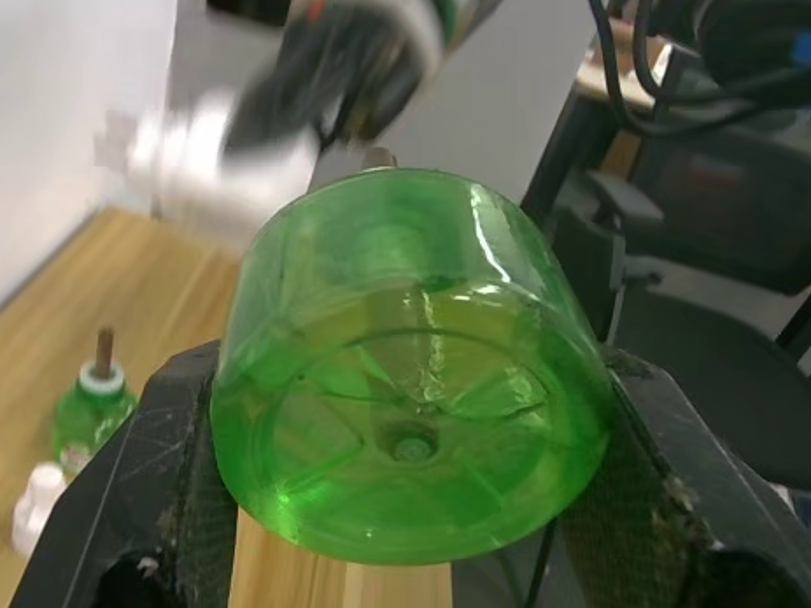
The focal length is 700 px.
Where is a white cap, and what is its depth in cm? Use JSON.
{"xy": [49, 477], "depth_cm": 30.5}
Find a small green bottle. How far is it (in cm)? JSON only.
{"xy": [93, 410], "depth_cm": 34.6}
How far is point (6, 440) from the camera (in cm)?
36.0
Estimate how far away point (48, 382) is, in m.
0.402
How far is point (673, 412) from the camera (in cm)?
6.9
